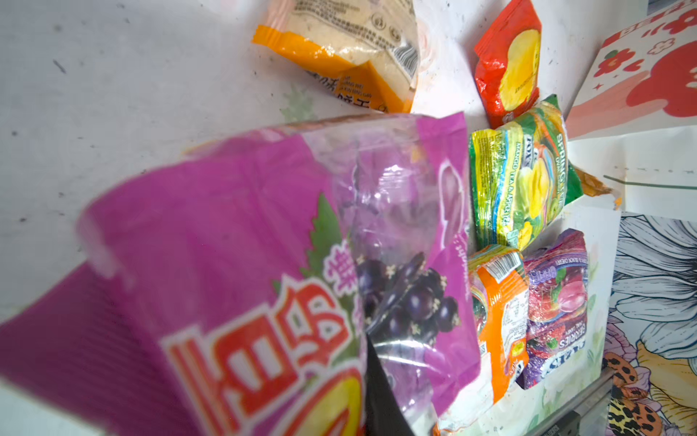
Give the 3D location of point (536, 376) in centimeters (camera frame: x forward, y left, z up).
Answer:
(28.4, -22.8, -18.1)

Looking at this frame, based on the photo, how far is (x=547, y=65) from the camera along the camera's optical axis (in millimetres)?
285

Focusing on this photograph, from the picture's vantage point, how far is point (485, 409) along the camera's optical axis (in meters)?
0.221

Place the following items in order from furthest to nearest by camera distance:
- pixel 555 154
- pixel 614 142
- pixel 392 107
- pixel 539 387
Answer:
pixel 539 387
pixel 614 142
pixel 555 154
pixel 392 107

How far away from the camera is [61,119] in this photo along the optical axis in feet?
0.316

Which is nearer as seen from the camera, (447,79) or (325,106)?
(325,106)

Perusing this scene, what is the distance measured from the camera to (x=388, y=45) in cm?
12.9

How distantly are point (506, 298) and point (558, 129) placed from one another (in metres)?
0.163

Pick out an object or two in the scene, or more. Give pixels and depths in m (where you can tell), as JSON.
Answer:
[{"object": "purple packet", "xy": [263, 264]}, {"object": "beige-orange packet", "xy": [350, 48], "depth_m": 0.124}]

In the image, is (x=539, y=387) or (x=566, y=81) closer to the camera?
(x=566, y=81)

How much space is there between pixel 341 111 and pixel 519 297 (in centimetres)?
21.7

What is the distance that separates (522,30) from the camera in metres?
0.206

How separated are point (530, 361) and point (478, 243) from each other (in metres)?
0.163

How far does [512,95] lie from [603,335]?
1.741 feet

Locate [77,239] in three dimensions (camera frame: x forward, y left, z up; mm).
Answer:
(101, 109, -12)

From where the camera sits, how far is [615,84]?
283mm

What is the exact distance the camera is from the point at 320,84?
0.149m

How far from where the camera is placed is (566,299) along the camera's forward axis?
0.918 feet
